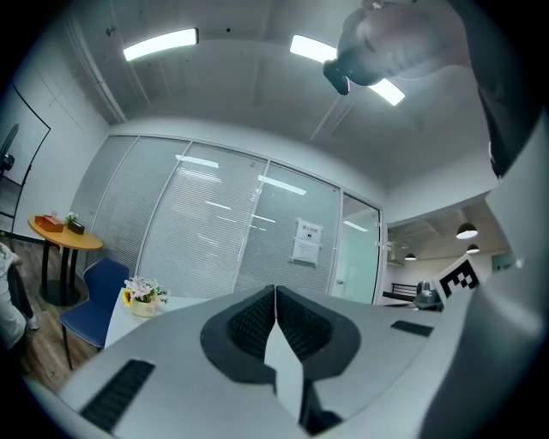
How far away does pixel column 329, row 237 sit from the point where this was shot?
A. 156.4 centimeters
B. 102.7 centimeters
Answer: A. 156.4 centimeters
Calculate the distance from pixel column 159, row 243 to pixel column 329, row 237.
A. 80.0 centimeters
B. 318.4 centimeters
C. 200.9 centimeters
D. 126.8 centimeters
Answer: C. 200.9 centimeters
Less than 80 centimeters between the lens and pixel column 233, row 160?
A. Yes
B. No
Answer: B. No
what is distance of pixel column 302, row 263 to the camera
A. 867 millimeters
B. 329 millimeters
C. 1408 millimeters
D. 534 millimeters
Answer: C. 1408 millimeters
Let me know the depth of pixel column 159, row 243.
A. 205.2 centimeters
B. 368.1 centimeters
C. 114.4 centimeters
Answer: C. 114.4 centimeters
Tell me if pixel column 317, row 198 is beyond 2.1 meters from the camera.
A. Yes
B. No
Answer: B. No
